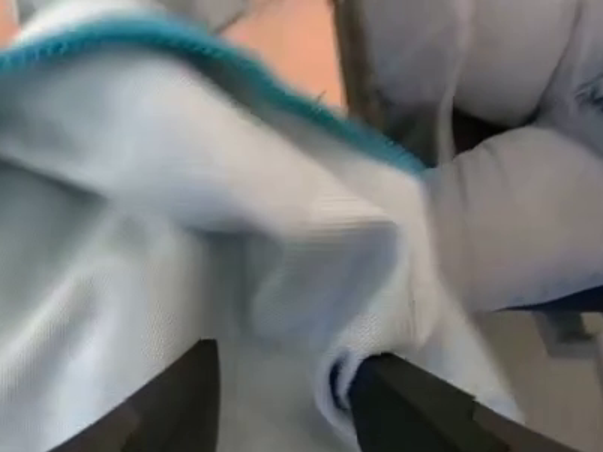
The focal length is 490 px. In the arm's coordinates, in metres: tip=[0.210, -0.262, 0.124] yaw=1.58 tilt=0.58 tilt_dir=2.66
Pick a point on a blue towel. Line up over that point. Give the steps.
Blue towel: at (281, 398)
Where the gripper would land: (286, 360)
Offset right in the image ≈ 0.000 m
Offset up in the image ≈ -0.009 m
Image right, in the arm's axes = (cos(yaw), sin(yaw)) = (cos(1.58), sin(1.58)) = (-0.009, 1.000)
Image up, in the arm's axes = (-sin(yaw), cos(yaw)) = (-1.000, -0.009)
Move = offset right * image right + offset up * image up = 0.000 * (-0.009, 1.000) + (-0.009) * (-1.000, -0.009) = (0.009, 0.000) m
New position = tip + move = (0.210, -0.262) + (0.009, 0.000) = (0.219, -0.262) m
Distance to move = sqrt(0.009^2 + 0.000^2) = 0.009 m
Lined up to begin with (within 0.02 m)? 0.009 < 0.02, so yes
